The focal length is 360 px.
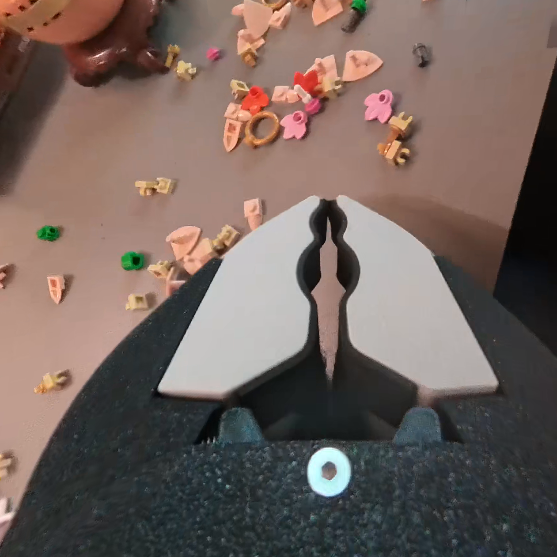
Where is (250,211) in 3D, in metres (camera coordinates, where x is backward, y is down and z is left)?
(-0.170, -0.033, 0.012)

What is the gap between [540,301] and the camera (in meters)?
0.114

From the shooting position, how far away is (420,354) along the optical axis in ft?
0.229

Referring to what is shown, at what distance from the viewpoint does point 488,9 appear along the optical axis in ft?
0.410

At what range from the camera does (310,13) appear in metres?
0.168

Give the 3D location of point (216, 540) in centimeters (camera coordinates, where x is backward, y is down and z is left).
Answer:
(-5.1, 3.1, 0.7)

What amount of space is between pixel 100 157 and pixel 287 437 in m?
0.198

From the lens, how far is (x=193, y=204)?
0.632 feet

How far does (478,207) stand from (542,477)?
9.8 centimetres

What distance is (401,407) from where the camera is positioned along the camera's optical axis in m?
0.069

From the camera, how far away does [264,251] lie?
0.327 feet

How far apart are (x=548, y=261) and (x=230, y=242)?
0.132 meters

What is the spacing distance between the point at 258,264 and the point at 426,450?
0.189 ft

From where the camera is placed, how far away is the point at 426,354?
7.0cm

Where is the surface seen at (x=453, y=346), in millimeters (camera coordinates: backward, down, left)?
(-70, 13, -35)

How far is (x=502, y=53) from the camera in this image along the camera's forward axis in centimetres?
12.2
